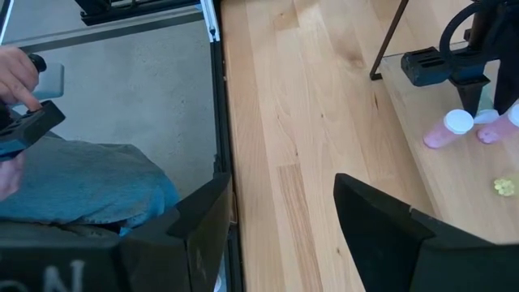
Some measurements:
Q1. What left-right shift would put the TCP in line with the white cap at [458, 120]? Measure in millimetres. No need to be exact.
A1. Should be 203 millimetres right.

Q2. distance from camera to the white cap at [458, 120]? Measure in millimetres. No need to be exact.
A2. Its depth is about 284 millimetres.

